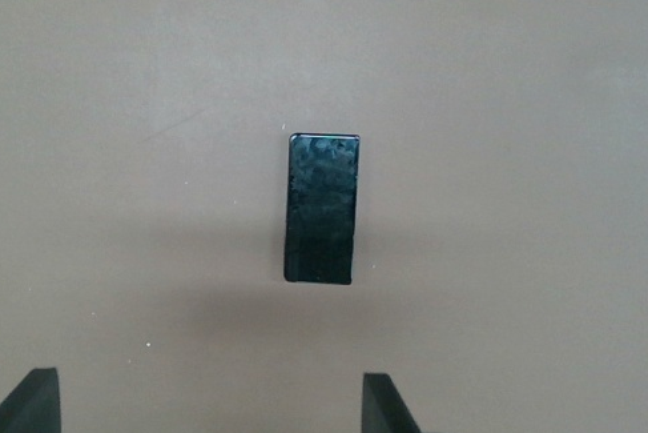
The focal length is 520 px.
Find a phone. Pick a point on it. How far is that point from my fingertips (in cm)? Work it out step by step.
Where the fingertips would meet: at (215, 384), depth ≈ 16.4 cm
Phone: at (321, 160), depth ≈ 53.3 cm
Forward = object depth − fingertip depth = 53.3 − 16.4 = 36.9 cm
Right of the fingertips ≈ 8.5 cm
Down from the fingertips ≈ -9.7 cm
Total distance = √(forward² + right² + down²) = √(36.9² + 8.5² + (-9.7)²) = 39.1 cm
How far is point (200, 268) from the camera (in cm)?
55.3
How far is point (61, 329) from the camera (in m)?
0.562
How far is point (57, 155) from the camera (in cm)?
54.3
